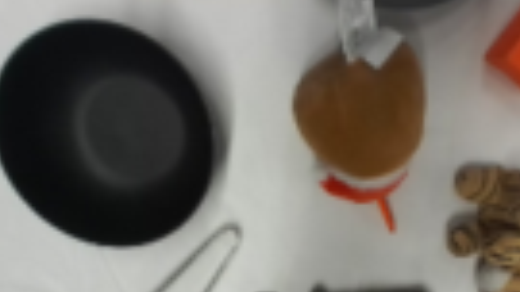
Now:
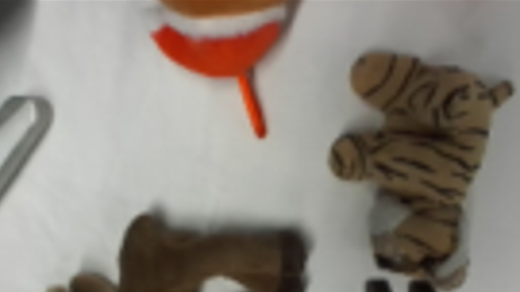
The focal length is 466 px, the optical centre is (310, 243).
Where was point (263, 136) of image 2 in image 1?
[393, 231]
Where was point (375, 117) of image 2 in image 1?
[472, 207]
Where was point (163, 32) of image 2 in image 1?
[329, 181]
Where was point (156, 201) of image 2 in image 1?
[317, 283]
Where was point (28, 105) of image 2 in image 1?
[229, 233]
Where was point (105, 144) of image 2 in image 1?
[280, 250]
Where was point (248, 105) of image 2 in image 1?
[383, 214]
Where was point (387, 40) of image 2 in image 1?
[475, 156]
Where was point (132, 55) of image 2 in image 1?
[297, 190]
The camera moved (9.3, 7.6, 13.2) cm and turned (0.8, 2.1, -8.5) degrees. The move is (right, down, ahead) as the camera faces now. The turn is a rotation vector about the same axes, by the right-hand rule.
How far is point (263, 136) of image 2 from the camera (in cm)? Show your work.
In image 1: (393, 231)
Lens distortion: small
Corrected for the turn = (393, 231) rotated by (-0.8, -2.1, 8.5) degrees = (376, 249)
Shift in x = 376 - 263 = 113 px
Pixels from centre = 376 - 310 = 66 px
Depth = (focal length * move right - pixels from centre * move ahead) / shift = (466 * 9.3 - 66 * 13.2) / 113 = (4333.8 - 871.2) / 113 = 3462.6 / 113 = 30.6 cm
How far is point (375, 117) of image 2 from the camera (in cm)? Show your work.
In image 1: (472, 207)
Lens distortion: small
Corrected for the turn = (472, 207) rotated by (-0.8, -2.1, 8.5) degrees = (456, 237)
Shift in y = 237 - 117 = 120 px
Pixels from centre = 237 - 243 = -6 px
Depth = (focal length * move down - pixels from centre * move ahead) / shift = (466 * 7.6 - (-6) * 13.2) / 120 = (3541.6 - (-79.2)) / 120 = 3620.8 / 120 = 30.2 cm
